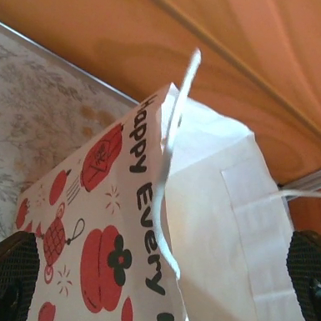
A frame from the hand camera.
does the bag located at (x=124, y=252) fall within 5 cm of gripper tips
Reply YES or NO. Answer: NO
